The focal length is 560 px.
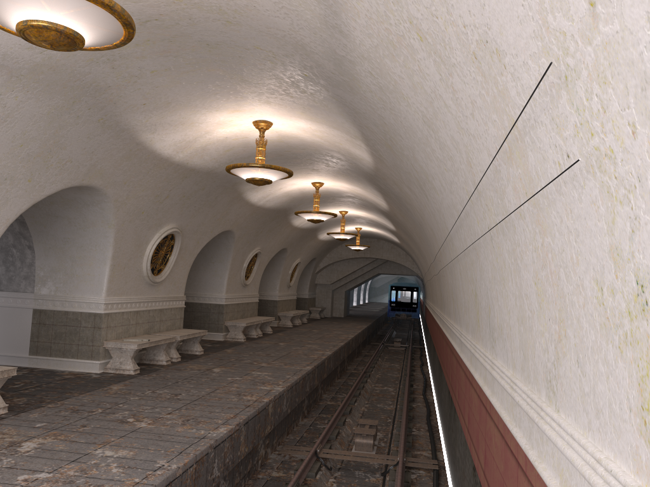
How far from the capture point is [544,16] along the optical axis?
134 cm

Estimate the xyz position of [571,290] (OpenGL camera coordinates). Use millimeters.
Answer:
(728, -138, -1662)

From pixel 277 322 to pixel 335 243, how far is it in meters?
6.16

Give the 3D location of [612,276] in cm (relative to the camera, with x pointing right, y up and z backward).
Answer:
(67, -8, -130)

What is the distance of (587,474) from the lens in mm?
1509

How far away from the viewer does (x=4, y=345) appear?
31.3 feet

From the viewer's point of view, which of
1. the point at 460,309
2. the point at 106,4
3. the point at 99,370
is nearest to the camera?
the point at 106,4

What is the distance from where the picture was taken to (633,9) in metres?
0.95

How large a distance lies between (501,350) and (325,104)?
14.1 feet

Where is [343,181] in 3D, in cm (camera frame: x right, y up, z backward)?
(42, 137, -1249)

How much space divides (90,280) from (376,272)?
2130cm

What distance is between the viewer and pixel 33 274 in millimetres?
9568

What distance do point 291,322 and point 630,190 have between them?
70.5ft

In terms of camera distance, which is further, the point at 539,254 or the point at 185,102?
the point at 185,102

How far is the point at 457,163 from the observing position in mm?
3443

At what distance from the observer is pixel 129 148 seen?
7.91m

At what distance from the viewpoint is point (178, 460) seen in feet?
16.5

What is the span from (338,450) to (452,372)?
2.63m

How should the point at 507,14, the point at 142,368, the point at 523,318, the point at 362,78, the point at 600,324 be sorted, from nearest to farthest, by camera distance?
the point at 600,324, the point at 507,14, the point at 523,318, the point at 362,78, the point at 142,368

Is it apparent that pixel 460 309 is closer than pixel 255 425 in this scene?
Yes

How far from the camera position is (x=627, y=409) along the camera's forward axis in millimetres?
1281

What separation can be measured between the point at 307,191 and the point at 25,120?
28.3 feet

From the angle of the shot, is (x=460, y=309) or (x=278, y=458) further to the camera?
(x=278, y=458)
